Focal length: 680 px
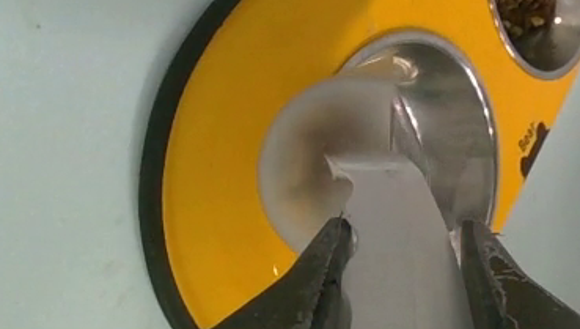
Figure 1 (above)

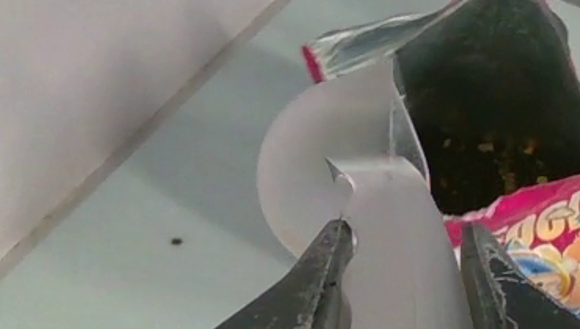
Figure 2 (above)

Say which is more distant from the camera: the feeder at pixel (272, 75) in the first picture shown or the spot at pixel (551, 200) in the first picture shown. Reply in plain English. Between the feeder at pixel (272, 75) in the first picture shown and the spot at pixel (551, 200) in the first picture shown, the more distant from the lens is the spot at pixel (551, 200) in the first picture shown.
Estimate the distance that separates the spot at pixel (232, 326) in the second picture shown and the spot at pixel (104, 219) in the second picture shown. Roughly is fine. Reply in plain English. The direct distance between the spot at pixel (232, 326) in the second picture shown and the spot at pixel (104, 219) in the second picture shown works out to 699 mm.
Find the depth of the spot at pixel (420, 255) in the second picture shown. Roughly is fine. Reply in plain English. The depth at the spot at pixel (420, 255) in the second picture shown is 128 mm.
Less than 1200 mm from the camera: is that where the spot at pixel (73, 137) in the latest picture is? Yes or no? Yes
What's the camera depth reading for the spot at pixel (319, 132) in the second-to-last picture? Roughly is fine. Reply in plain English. Seen from the camera, the spot at pixel (319, 132) in the second-to-last picture lies at a depth of 191 mm.
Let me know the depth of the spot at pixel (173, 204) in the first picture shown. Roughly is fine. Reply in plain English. The spot at pixel (173, 204) in the first picture shown is at a depth of 269 mm.
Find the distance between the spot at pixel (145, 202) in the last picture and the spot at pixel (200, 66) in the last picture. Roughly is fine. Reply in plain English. The real-world distance between the spot at pixel (145, 202) in the last picture and the spot at pixel (200, 66) in the last picture is approximately 194 mm.
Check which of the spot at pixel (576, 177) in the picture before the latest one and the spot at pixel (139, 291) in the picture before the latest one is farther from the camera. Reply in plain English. Of the pair the spot at pixel (576, 177) in the picture before the latest one and the spot at pixel (139, 291) in the picture before the latest one, the one farther out is the spot at pixel (576, 177) in the picture before the latest one.
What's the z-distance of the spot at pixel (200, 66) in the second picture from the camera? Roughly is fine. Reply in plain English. The spot at pixel (200, 66) in the second picture appears at a camera distance of 869 mm.
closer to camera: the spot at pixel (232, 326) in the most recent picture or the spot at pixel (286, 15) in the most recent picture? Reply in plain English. Comparing how far the spot at pixel (232, 326) in the most recent picture and the spot at pixel (286, 15) in the most recent picture are from the camera, the nearer is the spot at pixel (232, 326) in the most recent picture.
